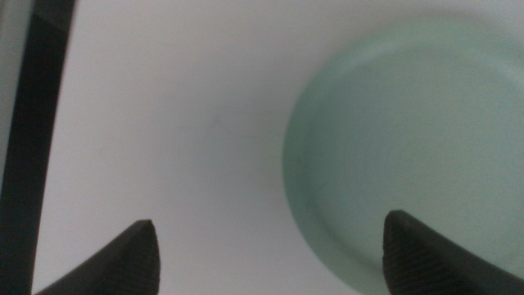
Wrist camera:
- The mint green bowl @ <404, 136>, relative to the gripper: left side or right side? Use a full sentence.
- For alignment with the mint green bowl @ <404, 136>, the direction of travel is right.
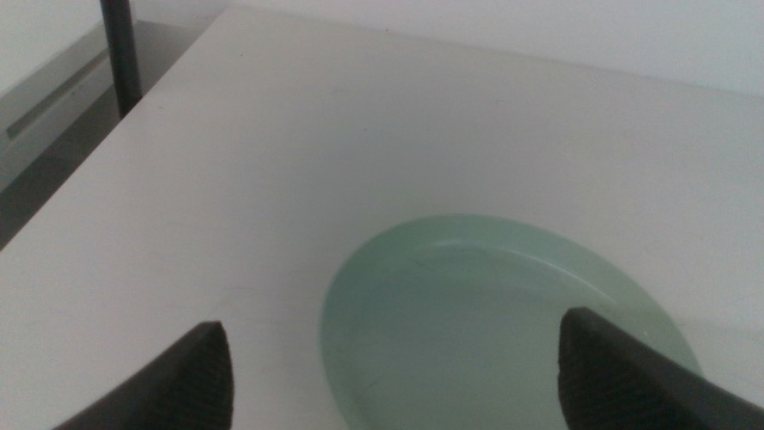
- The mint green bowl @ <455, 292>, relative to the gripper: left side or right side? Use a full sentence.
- For alignment with the mint green bowl @ <455, 292>, the direction of travel is right.
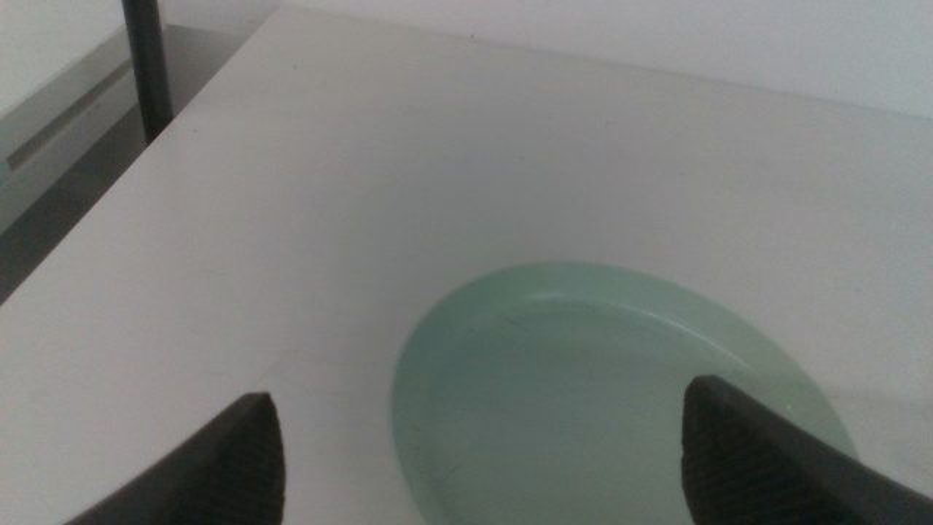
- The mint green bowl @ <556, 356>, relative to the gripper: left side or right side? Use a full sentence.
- For alignment with the mint green bowl @ <556, 356>, the direction of travel is right.
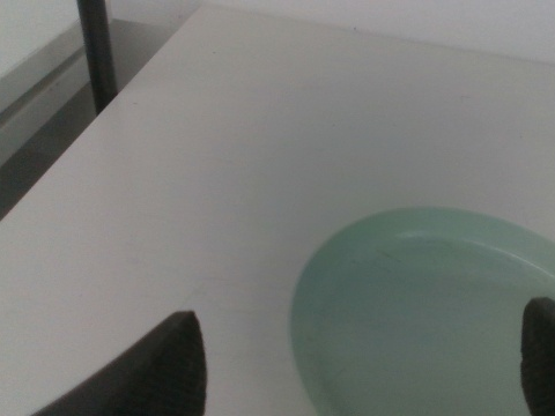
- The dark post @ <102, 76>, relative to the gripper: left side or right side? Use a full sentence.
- For alignment with the dark post @ <102, 76>, the direction of travel is left.
